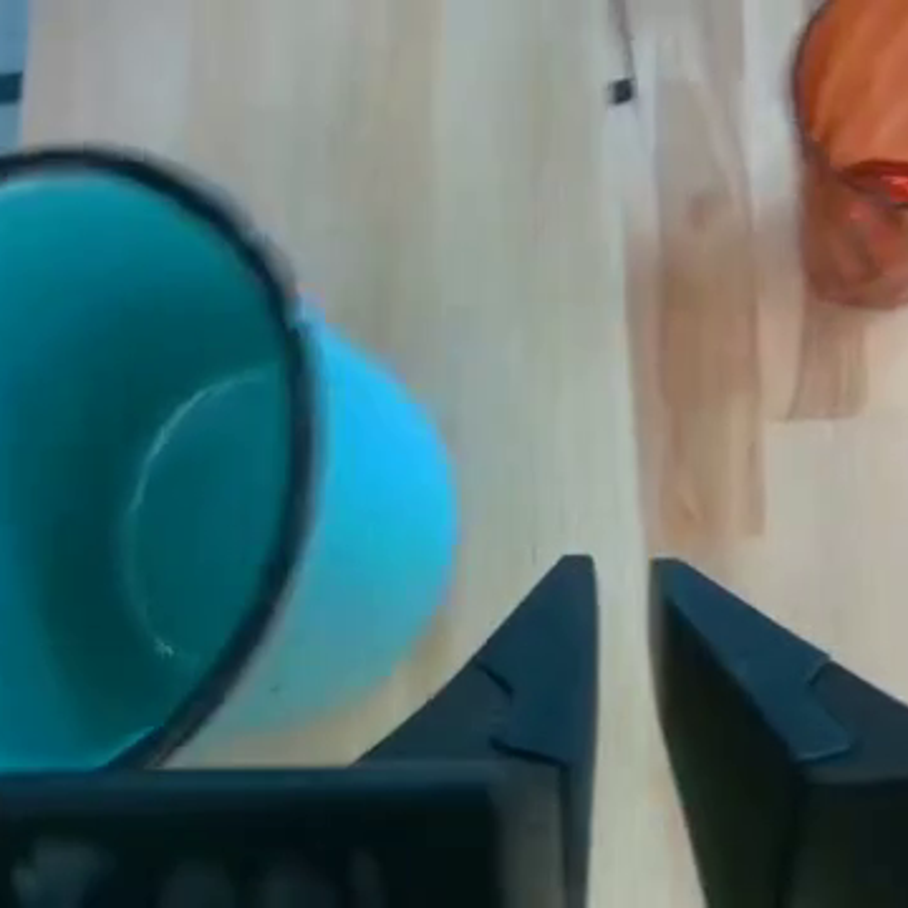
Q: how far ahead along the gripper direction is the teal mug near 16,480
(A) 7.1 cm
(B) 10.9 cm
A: (A)
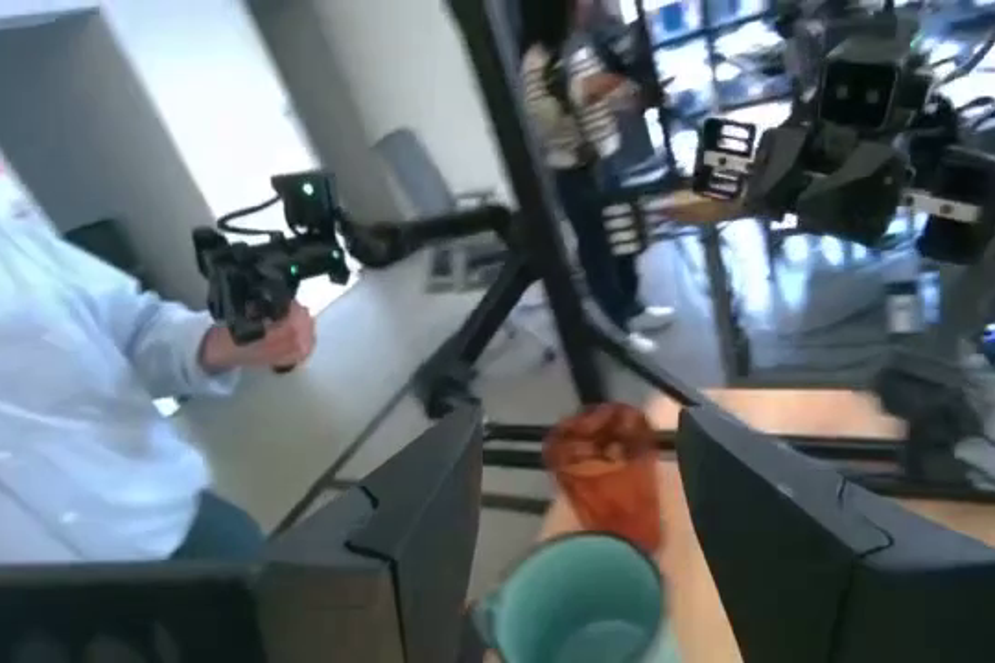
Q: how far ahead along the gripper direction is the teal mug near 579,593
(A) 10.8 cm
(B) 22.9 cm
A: (B)
